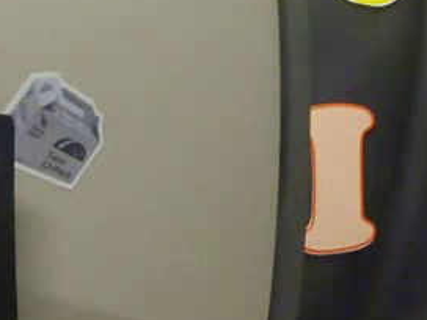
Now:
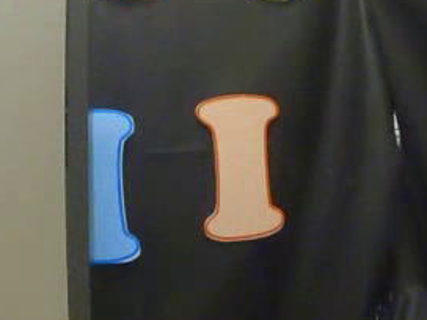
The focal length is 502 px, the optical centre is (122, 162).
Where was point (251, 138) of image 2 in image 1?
[348, 148]
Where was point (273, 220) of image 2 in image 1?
[365, 233]
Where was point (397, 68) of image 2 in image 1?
out of view
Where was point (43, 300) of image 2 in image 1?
out of view
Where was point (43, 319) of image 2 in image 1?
out of view
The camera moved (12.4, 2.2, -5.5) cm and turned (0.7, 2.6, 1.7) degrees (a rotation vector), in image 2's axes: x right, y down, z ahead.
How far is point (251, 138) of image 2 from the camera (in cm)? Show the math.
Match in image 1: (348, 148)
Lens distortion: too large to triangulate
Estimated depth ≈ 91.8 cm
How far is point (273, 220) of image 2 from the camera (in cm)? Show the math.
Match in image 1: (365, 233)
Lens distortion: too large to triangulate
Estimated depth ≈ 91.7 cm
